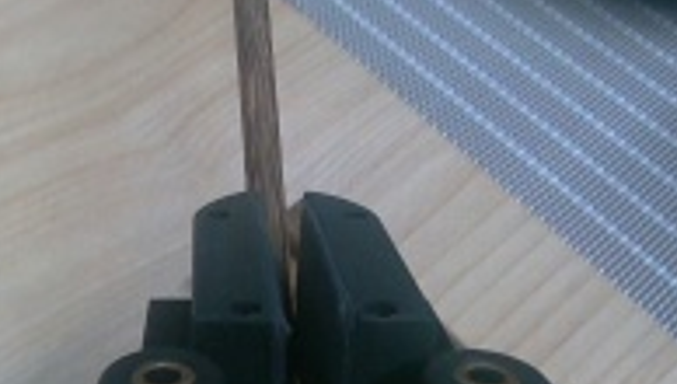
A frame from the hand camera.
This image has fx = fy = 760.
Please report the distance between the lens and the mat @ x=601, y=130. 22.6 cm
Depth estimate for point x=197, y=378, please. 6.9 cm
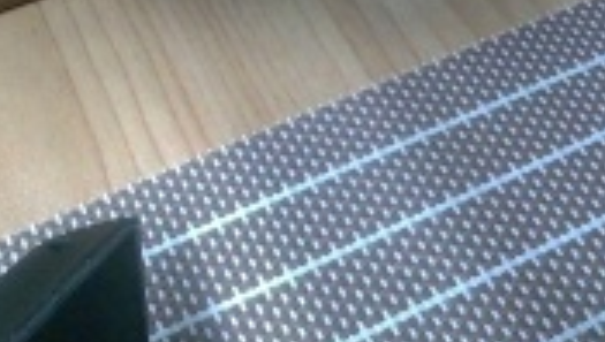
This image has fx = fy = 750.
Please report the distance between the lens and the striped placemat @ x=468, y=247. 10.8 cm
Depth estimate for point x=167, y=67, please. 13.1 cm
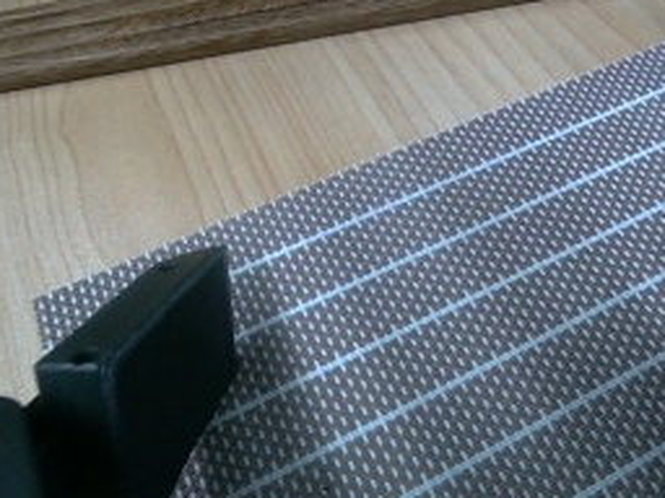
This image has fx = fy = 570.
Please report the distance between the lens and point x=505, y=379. 9.7 cm
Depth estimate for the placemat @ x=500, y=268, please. 10.7 cm
